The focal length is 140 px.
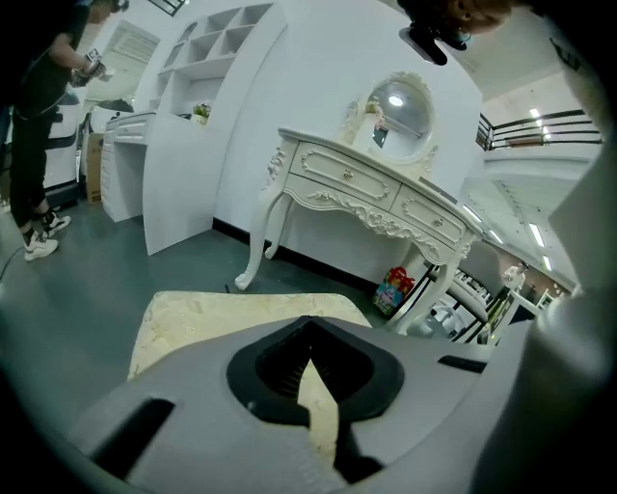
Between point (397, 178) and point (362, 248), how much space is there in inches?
24.75

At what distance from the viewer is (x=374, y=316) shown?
0.867 m

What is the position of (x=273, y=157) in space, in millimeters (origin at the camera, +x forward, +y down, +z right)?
(480, -316, -126)

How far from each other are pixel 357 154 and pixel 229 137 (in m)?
0.942

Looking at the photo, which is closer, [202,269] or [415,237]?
[415,237]

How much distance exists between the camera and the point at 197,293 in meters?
0.162

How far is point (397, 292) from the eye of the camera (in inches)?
32.25

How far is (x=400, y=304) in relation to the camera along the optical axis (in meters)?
0.818

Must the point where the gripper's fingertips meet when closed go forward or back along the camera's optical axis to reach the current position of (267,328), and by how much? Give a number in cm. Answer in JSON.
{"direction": "back", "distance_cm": 2.5}

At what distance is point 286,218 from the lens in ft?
3.084

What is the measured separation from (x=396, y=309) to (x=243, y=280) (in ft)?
3.163

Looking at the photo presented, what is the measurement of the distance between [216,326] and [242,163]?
1.066 m

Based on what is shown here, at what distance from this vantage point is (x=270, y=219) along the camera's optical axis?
1019 millimetres

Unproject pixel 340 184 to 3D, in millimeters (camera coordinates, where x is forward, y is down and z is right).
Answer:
(471, -202, 114)

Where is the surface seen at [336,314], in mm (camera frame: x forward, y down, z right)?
(222, 117, 48)

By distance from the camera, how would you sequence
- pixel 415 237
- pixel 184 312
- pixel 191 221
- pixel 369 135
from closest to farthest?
pixel 184 312 → pixel 415 237 → pixel 369 135 → pixel 191 221

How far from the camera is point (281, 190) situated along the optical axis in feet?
1.728

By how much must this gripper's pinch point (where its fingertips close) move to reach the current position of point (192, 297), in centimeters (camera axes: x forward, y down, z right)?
(4.1, 1.7, -15.6)

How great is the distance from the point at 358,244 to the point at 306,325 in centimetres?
97.6

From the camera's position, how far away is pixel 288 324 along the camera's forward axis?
91mm

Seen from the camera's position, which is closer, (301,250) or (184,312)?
(184,312)

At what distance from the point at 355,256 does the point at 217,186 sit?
45.92 inches

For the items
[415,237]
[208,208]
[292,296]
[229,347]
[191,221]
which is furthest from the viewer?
[208,208]

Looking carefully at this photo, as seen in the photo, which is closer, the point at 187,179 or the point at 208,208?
the point at 187,179

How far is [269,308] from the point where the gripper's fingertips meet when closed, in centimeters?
10.6

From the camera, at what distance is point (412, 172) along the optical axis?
0.724 metres

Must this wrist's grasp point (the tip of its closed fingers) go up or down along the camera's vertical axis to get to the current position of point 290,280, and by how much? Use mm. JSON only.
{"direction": "down", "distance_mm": 188}
